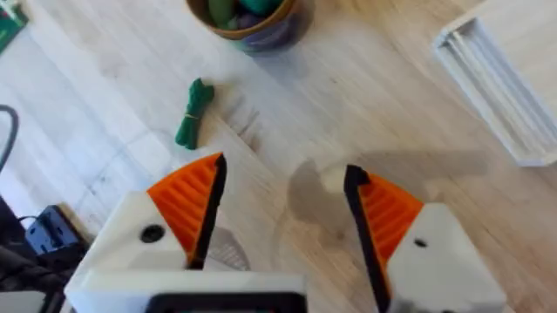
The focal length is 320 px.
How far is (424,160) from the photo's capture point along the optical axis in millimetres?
400

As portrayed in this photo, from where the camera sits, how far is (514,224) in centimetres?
37.5

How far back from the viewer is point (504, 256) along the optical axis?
37.6 centimetres

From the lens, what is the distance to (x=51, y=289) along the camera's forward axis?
297 millimetres

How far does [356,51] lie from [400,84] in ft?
0.24

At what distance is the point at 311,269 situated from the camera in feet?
1.40

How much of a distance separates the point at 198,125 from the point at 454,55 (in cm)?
35.1

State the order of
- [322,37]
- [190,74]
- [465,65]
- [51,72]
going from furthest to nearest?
[51,72], [190,74], [322,37], [465,65]

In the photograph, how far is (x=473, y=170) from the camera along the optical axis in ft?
1.27

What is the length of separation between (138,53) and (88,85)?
100mm

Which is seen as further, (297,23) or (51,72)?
(51,72)

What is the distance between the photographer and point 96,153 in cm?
50.5

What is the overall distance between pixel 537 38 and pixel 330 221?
1.011ft

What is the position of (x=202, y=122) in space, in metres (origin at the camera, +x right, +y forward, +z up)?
(-0.111, 0.469, 0.050)

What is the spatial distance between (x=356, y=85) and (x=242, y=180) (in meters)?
0.20

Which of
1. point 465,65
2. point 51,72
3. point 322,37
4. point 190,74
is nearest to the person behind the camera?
point 465,65

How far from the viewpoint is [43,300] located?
0.29 metres

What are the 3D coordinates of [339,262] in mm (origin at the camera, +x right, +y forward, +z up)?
(80, 417, -139)

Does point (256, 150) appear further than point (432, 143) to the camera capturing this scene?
Yes

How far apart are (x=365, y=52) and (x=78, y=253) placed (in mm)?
507

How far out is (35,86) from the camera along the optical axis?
537 millimetres

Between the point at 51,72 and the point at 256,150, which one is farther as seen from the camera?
the point at 51,72

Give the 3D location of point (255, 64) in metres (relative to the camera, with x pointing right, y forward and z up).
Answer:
(-0.032, 0.454, 0.132)
